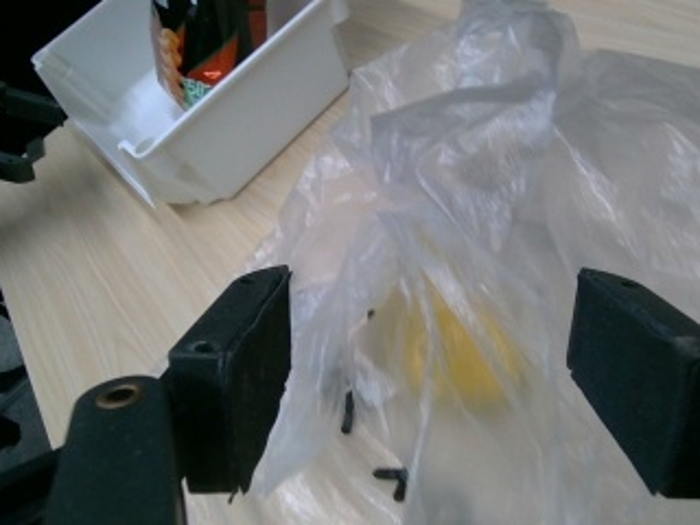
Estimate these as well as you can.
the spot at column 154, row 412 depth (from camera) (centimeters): 6.3
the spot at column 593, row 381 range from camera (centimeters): 8.8
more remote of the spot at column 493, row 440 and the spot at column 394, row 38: spot at column 394, row 38
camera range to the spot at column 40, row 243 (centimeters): 47.2
